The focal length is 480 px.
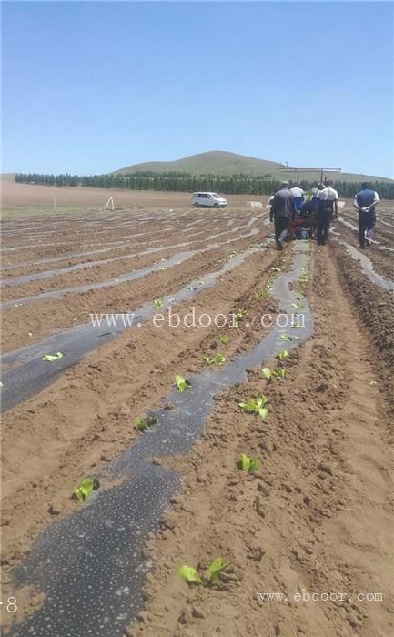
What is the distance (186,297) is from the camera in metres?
8.91

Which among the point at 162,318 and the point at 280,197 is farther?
the point at 280,197

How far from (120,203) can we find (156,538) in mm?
56867

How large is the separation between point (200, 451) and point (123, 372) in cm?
188

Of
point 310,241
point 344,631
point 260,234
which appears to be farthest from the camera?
point 260,234

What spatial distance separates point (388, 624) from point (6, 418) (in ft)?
10.8

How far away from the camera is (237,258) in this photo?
13195mm

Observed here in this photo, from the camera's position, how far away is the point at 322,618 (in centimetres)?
231

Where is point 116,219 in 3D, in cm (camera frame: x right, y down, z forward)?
(-510, -628, 3028)

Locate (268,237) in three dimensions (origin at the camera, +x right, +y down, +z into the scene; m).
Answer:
(2.85, -3.23, 18.89)

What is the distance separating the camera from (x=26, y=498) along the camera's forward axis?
3172mm

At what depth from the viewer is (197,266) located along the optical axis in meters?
12.2

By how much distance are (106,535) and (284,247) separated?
1336 centimetres

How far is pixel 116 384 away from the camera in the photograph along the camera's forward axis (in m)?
5.06

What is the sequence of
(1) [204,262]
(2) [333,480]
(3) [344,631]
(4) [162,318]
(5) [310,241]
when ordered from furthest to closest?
(5) [310,241], (1) [204,262], (4) [162,318], (2) [333,480], (3) [344,631]

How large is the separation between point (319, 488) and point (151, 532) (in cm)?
121

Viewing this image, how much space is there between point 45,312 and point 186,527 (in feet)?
18.4

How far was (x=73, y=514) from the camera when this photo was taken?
3006 millimetres

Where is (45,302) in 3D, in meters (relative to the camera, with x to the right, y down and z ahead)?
(-2.66, -0.28, 8.37)

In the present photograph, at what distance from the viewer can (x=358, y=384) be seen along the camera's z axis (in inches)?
197

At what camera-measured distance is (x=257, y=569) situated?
255 cm

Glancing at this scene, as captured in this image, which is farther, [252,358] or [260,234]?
[260,234]

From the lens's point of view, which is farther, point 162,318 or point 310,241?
point 310,241
